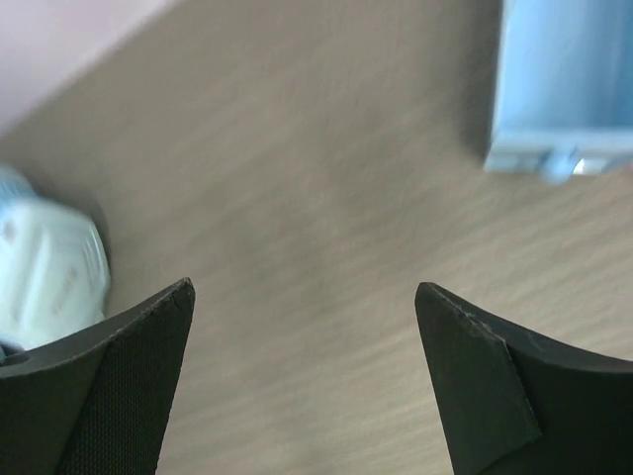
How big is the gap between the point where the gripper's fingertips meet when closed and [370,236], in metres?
0.14

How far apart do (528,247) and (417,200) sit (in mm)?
79

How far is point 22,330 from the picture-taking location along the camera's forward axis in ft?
0.93

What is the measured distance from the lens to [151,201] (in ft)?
1.10

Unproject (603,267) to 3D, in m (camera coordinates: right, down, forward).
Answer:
(0.182, 0.018, 0.244)

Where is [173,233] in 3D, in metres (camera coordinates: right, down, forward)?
(-0.123, -0.006, 0.331)

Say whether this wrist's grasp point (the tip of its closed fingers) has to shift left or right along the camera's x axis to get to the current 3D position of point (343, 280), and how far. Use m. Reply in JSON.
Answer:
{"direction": "right", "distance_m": 0.023}

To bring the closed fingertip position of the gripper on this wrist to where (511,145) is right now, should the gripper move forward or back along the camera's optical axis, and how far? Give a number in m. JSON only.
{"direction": "forward", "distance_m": 0.062}

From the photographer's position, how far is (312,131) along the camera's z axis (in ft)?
0.97

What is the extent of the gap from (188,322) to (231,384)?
0.20m

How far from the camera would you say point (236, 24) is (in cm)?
31.0

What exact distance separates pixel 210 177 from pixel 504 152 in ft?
0.72

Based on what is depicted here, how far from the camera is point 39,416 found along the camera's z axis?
6.2 cm

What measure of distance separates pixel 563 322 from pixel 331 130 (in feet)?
0.68

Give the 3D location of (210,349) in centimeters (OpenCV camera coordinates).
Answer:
(-8.9, 9.2, 32.3)

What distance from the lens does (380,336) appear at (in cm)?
28.4

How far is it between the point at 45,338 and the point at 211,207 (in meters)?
0.16

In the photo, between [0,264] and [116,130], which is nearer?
[0,264]

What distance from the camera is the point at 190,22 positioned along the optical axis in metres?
0.32

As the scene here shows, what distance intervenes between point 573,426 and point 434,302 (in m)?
0.07

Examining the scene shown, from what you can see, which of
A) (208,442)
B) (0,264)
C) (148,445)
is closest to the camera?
(148,445)

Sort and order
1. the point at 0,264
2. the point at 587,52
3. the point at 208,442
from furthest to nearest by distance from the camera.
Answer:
1. the point at 208,442
2. the point at 0,264
3. the point at 587,52

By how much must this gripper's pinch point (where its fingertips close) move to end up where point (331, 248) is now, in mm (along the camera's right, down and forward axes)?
(14, -11, 143)

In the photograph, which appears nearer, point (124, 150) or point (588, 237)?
point (588, 237)

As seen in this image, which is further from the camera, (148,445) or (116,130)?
(116,130)

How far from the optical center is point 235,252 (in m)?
0.32

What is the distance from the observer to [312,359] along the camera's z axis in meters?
0.30
